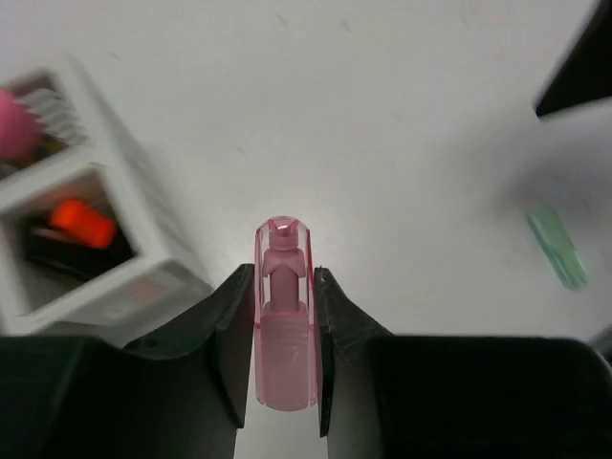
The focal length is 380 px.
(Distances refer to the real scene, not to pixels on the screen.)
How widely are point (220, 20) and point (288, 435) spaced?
1.611 ft

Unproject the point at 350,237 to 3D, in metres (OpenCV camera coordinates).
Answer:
(0.053, 0.005, 0.387)

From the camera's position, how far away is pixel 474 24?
1.604ft

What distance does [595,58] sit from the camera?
0.24 m

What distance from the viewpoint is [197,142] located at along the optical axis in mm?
423

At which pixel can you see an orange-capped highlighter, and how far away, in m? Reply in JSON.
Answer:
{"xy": [80, 221], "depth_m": 0.262}

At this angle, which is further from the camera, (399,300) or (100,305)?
(399,300)

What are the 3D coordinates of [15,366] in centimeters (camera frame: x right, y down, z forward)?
(-2.5, 1.2, 3.3)

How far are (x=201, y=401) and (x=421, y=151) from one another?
1.338 feet

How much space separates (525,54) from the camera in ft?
1.55

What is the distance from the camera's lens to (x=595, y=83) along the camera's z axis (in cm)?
24.5

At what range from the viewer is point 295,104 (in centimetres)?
44.2

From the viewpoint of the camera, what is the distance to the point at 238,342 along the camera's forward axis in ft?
0.33

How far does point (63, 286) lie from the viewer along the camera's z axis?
0.853ft

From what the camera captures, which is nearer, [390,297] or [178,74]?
[390,297]

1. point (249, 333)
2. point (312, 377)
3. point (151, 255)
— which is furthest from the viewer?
point (151, 255)

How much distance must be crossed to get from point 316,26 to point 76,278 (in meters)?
0.41

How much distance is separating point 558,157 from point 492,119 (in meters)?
0.08
